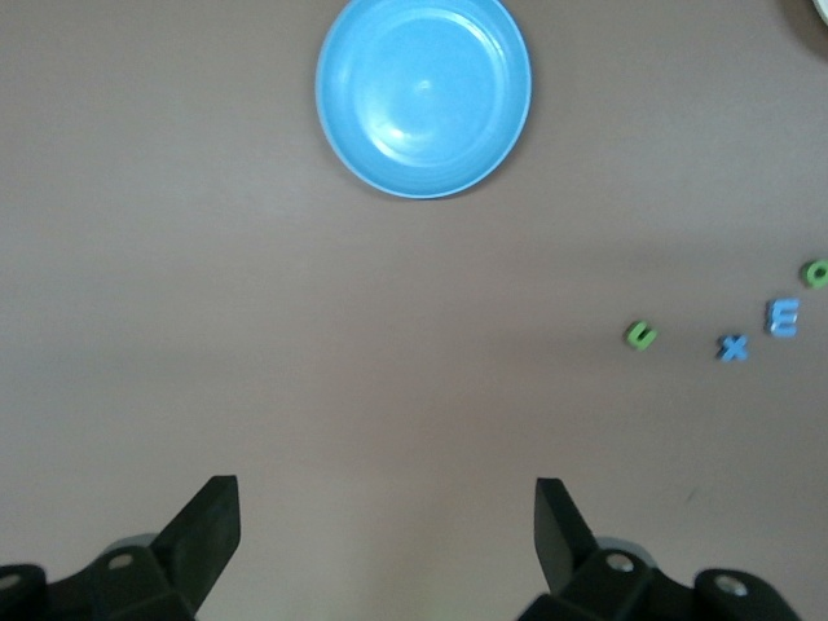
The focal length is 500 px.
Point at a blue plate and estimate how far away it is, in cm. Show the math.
Location: (423, 80)
Edge pixels: (317, 98), (529, 98)
Apparent size = 529 - 317 = 212 px
Actual size ≈ 19.8 cm
Depth = focal length × actual size / apparent size = 500 × 19.8 / 212 = 46.7 cm
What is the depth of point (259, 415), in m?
0.572
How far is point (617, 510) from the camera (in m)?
0.562
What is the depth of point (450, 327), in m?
0.534
